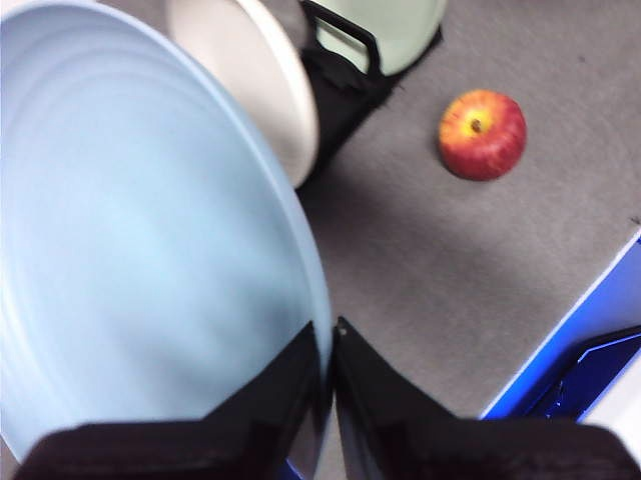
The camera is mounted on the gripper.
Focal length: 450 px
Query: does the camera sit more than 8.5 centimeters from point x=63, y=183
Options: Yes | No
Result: Yes
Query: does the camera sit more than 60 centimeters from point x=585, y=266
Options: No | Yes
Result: No
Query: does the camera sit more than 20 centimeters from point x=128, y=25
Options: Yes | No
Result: No
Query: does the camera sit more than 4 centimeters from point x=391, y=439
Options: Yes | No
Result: Yes
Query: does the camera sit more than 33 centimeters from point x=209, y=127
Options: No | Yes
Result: No
